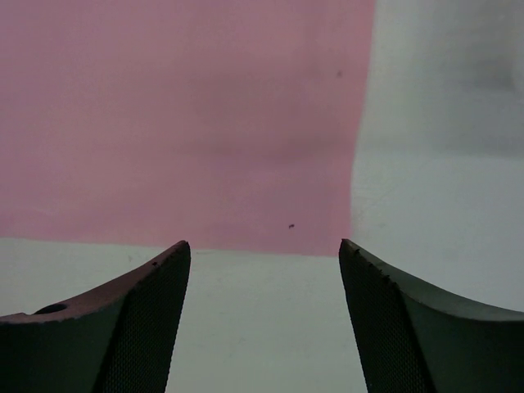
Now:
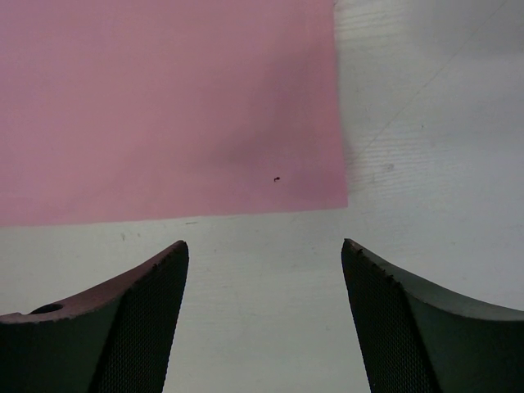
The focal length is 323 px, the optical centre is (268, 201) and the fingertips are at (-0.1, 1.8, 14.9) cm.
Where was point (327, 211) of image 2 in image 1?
[328, 257]
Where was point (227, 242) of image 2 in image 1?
[231, 273]
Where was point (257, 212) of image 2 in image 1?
[267, 251]
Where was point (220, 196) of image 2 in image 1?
[234, 233]
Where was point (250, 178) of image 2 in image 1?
[266, 222]
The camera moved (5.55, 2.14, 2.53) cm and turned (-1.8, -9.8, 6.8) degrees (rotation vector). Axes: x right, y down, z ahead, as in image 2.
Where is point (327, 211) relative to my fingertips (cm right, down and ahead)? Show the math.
Match in image 1: (328, 257)
Lens distortion: small
With the camera's turn undone = (328, 257) rotated by (1.8, 9.8, -6.8) degrees = (393, 238)
Disparity in x = 393 - 327 = 66 px
Pixels from centre = 393 - 268 = 125 px
Depth = (focal length * move right - pixels from centre * move ahead) / disparity = (323 * 5.55 - 125 * 2.53) / 66 = (1792.65 - 316.25) / 66 = 1476.4 / 66 = 22.4 cm
Right of the camera = (x - centre x) * depth / focal length = (327 - 268) * 22.4 / 323 = 4.1 cm
Down from the camera = (y - centre y) * depth / focal length = (211 - 201) * 22.4 / 323 = 0.7 cm
Offset = (right, down, depth) - fingertips = (4.1, 0.7, 22.4) - (-0.1, 1.8, 14.9) = (4.2, -1.1, 7.5) cm
Between the fingers? no
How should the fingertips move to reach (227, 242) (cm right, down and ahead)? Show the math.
Match in image 1: (231, 273)
Lens distortion: small
With the camera's turn undone = (231, 273) rotated by (1.8, 9.8, -6.8) degrees = (294, 263)
Disparity in x = 294 - 227 = 67 px
Pixels from centre = 294 - 268 = 26 px
Depth = (focal length * move right - pixels from centre * move ahead) / disparity = (323 * 5.55 - 26 * 2.53) / 67 = (1792.65 - 65.78) / 67 = 1726.87 / 67 = 25.8 cm
Right of the camera = (x - centre x) * depth / focal length = (227 - 268) * 25.8 / 323 = -3.3 cm
Down from the camera = (y - centre y) * depth / focal length = (242 - 201) * 25.8 / 323 = 3.3 cm
Offset = (right, down, depth) - fingertips = (-3.3, 3.3, 25.8) - (-0.1, 1.8, 14.9) = (-3.2, 1.5, 10.9) cm
Between the fingers? no
